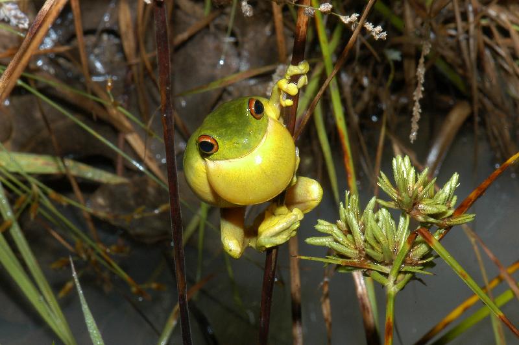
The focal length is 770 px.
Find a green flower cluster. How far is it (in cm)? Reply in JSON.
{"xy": [382, 229], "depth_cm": 17.5}
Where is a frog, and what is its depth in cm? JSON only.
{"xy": [251, 168], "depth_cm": 16.9}
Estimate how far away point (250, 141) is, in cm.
16.9
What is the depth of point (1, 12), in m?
0.209
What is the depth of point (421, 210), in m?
0.167
